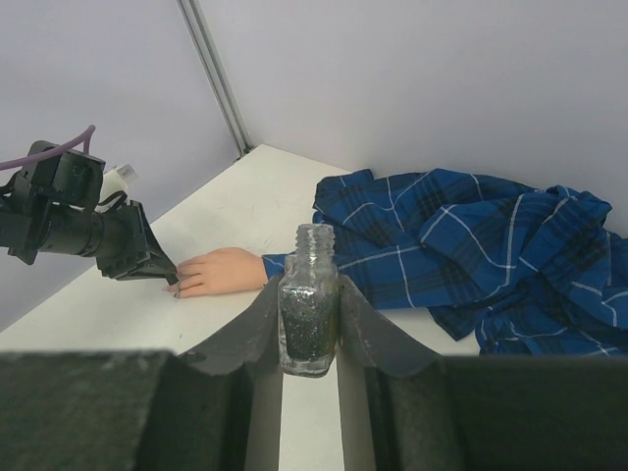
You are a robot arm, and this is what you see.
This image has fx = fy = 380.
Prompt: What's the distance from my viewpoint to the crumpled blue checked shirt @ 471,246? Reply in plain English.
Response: 430 mm or so.

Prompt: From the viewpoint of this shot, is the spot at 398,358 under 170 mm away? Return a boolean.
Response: true

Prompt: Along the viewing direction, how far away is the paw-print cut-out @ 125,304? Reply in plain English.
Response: This photo doesn't show any paw-print cut-out.

